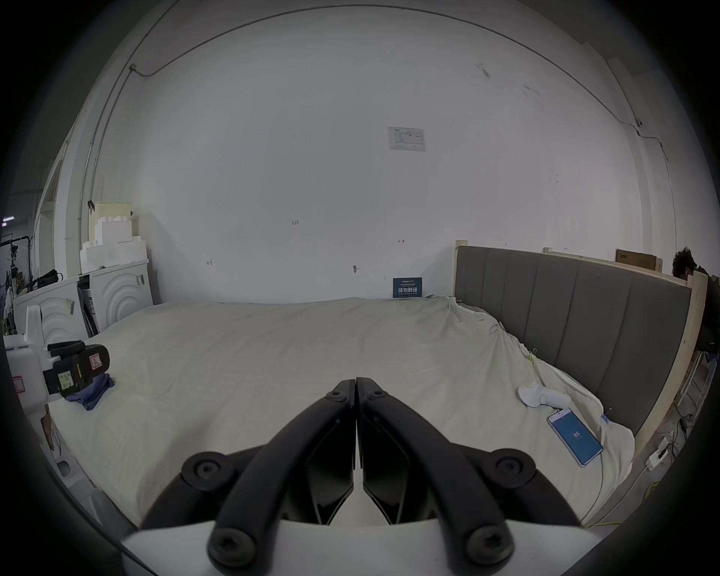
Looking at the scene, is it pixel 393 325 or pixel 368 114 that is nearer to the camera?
pixel 393 325

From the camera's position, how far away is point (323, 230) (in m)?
1.174

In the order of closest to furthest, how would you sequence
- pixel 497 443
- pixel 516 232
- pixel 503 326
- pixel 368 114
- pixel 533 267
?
pixel 497 443
pixel 533 267
pixel 503 326
pixel 368 114
pixel 516 232

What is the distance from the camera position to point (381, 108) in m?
1.004

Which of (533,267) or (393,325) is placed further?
(393,325)

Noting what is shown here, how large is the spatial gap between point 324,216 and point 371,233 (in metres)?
0.285

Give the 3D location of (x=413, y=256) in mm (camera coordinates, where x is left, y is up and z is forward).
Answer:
(-313, 187, 1213)

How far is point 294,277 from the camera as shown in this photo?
4.024 feet

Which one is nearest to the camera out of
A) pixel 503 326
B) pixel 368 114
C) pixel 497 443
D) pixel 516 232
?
pixel 497 443

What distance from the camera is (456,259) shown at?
1.127 metres

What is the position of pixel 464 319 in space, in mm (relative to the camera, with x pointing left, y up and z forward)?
(-420, -124, 790)

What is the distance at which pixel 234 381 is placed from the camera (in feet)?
1.492

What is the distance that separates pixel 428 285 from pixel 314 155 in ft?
3.383

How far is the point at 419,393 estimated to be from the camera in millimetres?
428

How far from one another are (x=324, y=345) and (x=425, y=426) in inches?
24.89

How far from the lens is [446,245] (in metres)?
1.201

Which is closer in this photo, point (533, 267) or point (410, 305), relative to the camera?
point (533, 267)

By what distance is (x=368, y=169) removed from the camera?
110.1cm

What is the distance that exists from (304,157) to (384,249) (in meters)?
0.724

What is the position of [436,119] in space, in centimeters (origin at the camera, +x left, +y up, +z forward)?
(-48.4, 107.2, 101.9)

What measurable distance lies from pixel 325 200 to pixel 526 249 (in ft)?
4.607

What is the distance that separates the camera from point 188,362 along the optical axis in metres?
0.498

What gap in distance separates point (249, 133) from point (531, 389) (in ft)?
5.801
